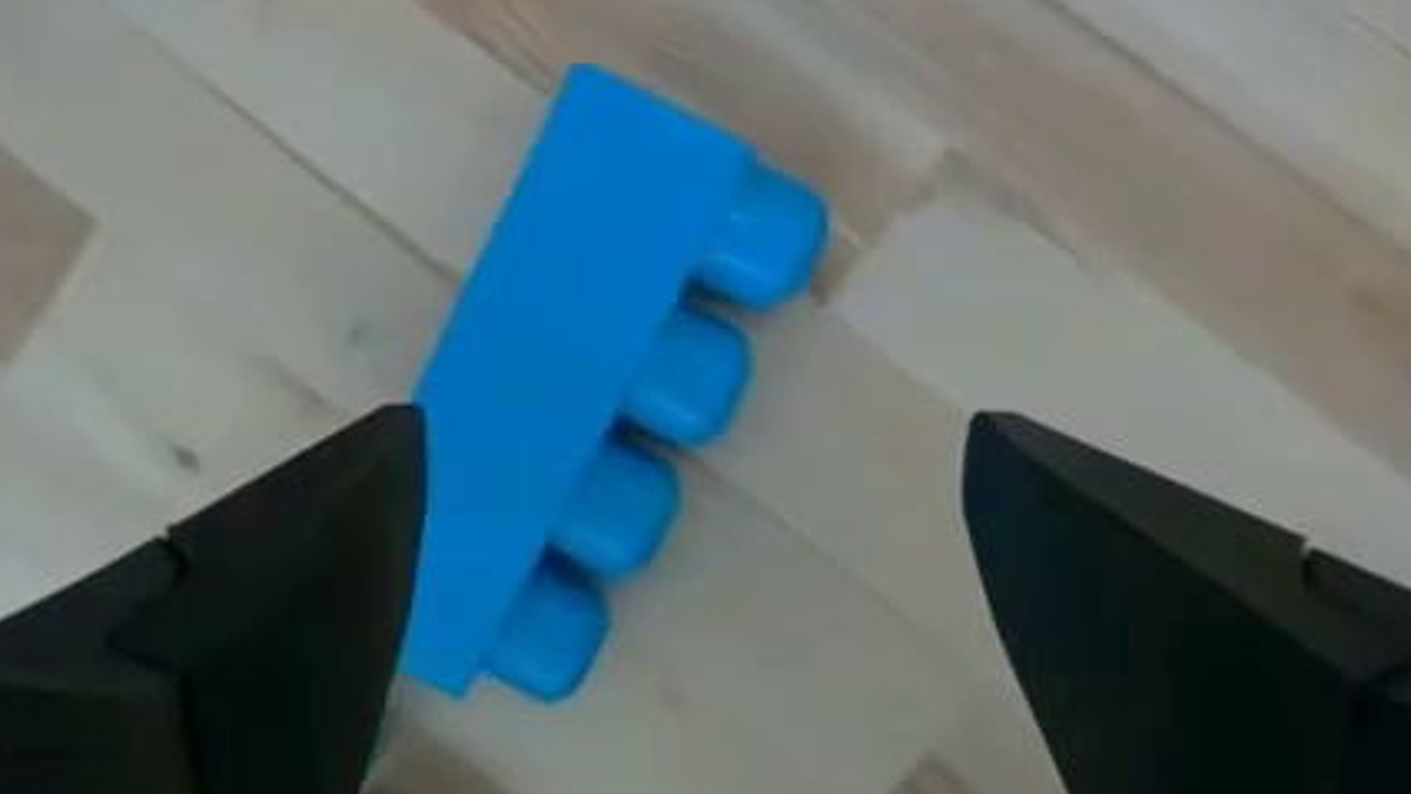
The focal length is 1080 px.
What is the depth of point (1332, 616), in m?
0.065
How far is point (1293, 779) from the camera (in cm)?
6.3
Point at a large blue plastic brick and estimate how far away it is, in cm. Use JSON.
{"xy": [585, 367], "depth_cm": 21.3}
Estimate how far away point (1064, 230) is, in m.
0.226
